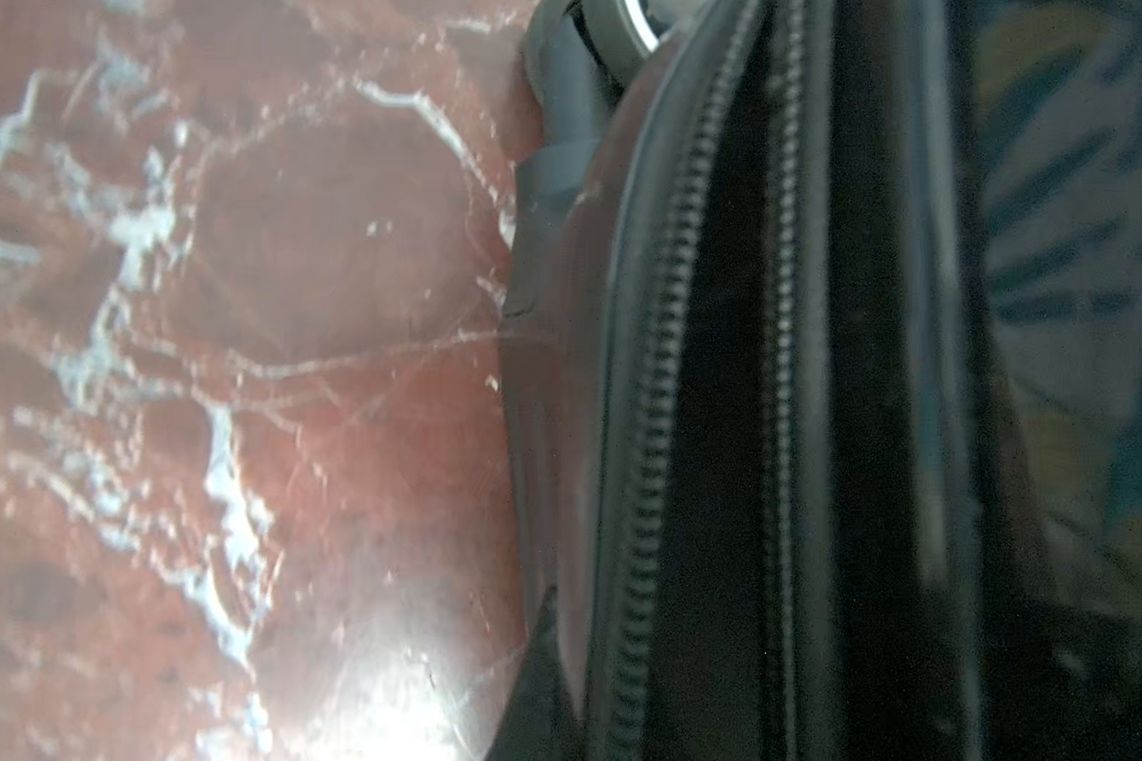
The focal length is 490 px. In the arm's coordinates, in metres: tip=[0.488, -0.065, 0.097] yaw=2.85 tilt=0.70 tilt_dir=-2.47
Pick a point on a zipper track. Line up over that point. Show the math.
Zipper track: at (620, 714)
Where the gripper would land: (486, 505)
Error right in the picture ≈ -0.013 m (as if seen from straight overhead; perspective puts the point's pixel right of the landing spot)
Error up in the picture ≈ 0.005 m (as if seen from straight overhead; perspective puts the point's pixel below the landing spot)
Picture right, in the arm's axes = (cos(yaw), sin(yaw)) = (cos(2.85), sin(2.85)) = (-0.958, 0.287)
Picture up, in the arm's axes = (-sin(yaw), cos(yaw)) = (-0.287, -0.958)
Move = error right × picture right + error up × picture up = -0.013 × (-0.958, 0.287) + 0.005 × (-0.287, -0.958) = (0.011, -0.009) m
Goal = tip + move = (0.488, -0.065) + (0.011, -0.009) = (0.499, -0.074) m
Distance to move = √(0.011² + (-0.009)²) = 0.014 m
Lined up already (within 0.02 m)? 0.014 < 0.02, so yes
